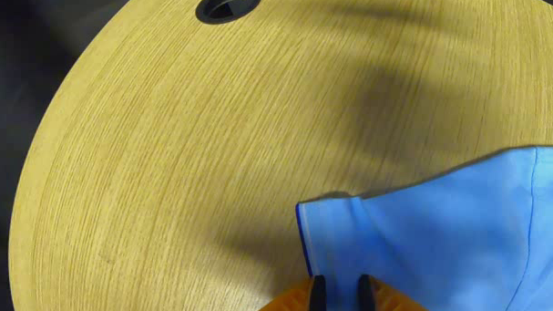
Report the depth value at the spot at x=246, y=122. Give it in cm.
17.3
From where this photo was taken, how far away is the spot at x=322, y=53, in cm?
17.9
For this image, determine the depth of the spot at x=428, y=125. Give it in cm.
15.1
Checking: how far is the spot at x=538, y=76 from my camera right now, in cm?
14.1
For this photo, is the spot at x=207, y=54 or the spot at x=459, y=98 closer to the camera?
spot at x=459, y=98
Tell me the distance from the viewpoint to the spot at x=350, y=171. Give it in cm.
15.1
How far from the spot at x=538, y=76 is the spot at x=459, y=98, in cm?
8.2
